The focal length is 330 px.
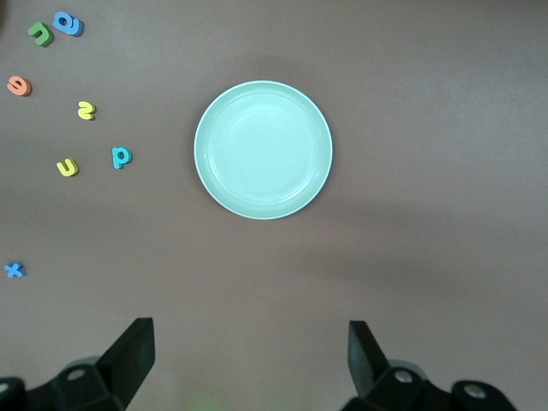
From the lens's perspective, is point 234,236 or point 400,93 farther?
point 234,236

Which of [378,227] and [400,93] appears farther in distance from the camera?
[378,227]

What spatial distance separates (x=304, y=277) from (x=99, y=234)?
1.127 ft

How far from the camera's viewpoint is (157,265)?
55.1cm

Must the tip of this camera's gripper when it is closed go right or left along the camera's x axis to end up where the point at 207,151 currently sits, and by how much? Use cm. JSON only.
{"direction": "left", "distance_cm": 9.0}

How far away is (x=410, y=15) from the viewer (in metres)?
0.453

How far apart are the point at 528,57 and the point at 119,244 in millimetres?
679

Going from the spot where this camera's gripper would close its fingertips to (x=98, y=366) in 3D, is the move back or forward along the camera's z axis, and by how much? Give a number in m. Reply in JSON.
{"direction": "back", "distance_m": 0.050}

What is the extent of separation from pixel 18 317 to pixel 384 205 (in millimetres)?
658

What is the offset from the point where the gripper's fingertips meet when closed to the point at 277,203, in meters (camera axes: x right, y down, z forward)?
(0.013, -0.065, 0.348)

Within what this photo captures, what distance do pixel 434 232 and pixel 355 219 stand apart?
0.132m

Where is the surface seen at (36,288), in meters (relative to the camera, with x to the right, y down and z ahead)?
(-0.411, 0.140, 0.563)

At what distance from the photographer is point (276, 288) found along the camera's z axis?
56.1 centimetres

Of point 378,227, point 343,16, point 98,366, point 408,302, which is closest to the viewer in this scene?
point 98,366

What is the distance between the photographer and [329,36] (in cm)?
46.0

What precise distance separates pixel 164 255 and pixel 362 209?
331mm

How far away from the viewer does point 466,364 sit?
60.2 centimetres

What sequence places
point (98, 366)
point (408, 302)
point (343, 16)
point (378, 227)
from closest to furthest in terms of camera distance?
point (98, 366) < point (343, 16) < point (378, 227) < point (408, 302)

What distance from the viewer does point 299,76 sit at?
474 mm

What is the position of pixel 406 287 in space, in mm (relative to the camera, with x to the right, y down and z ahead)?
(221, 137, 561)

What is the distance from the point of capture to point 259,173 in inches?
19.87

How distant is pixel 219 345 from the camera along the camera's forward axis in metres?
0.592

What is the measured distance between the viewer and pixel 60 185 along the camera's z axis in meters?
0.515

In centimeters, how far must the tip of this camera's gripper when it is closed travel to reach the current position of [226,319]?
44.3

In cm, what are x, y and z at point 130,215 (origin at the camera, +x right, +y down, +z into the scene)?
(-23.3, 1.4, 52.8)

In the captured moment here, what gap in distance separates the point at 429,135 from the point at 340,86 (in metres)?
0.154
